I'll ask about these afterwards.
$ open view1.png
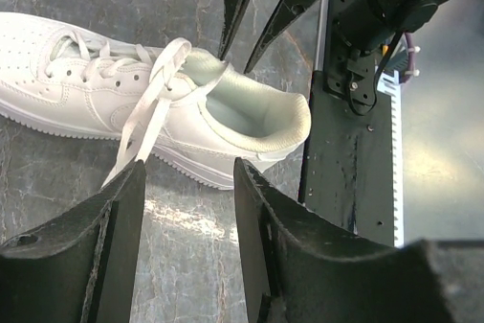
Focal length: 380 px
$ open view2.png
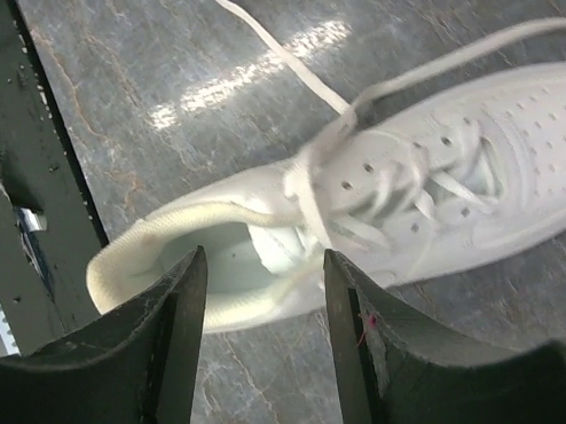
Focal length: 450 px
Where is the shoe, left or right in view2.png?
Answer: right
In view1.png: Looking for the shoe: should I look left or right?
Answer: left
